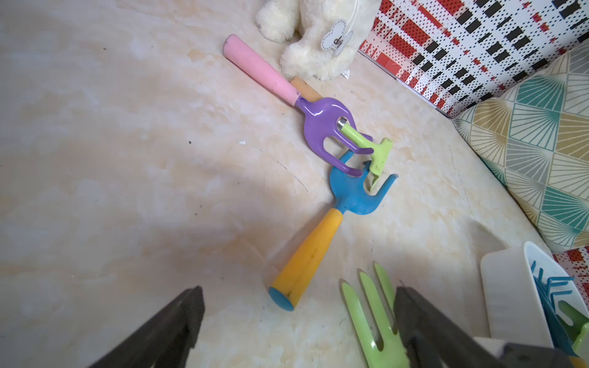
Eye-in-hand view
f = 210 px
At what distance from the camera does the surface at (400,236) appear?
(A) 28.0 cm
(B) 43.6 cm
(A)
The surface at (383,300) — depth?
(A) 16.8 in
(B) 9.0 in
(B)
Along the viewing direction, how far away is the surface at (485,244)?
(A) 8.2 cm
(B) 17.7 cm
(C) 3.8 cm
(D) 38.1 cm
(D)
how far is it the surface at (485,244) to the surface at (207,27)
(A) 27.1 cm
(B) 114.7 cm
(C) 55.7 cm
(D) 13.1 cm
(C)
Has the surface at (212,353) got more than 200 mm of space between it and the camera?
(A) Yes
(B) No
(B)
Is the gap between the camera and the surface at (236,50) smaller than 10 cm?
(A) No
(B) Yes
(A)
